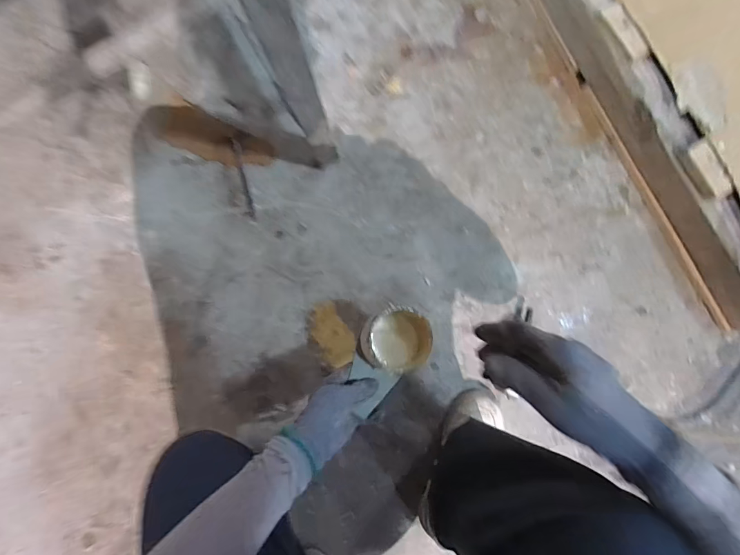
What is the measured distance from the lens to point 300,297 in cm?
69.5

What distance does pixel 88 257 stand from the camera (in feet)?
2.337

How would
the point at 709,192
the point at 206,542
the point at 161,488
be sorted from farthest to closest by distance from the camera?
the point at 709,192, the point at 161,488, the point at 206,542

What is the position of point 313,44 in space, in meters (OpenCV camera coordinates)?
(-0.105, -0.433, 0.729)

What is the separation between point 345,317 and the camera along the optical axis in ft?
2.258

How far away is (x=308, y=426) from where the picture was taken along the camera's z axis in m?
0.423

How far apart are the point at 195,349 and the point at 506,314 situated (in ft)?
1.794

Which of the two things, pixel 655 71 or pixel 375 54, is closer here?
pixel 655 71

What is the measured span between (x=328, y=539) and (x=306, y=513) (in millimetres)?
56

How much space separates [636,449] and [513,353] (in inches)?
3.85

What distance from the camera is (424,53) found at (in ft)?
2.333

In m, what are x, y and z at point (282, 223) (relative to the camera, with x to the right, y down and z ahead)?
(-0.156, -0.097, 0.700)

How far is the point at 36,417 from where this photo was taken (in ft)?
2.319

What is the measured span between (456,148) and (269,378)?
1.728 feet

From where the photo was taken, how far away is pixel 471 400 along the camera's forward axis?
0.661 metres

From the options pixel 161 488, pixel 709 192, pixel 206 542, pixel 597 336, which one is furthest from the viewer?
pixel 597 336

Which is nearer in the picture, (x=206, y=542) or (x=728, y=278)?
(x=206, y=542)

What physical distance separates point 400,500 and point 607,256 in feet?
1.800

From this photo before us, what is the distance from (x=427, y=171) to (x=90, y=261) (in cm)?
63.1

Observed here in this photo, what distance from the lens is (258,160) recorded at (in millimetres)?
700

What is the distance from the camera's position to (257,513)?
370mm

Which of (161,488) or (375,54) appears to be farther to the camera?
(375,54)

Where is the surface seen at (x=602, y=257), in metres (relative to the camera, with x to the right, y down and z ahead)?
(0.398, -0.034, 0.673)
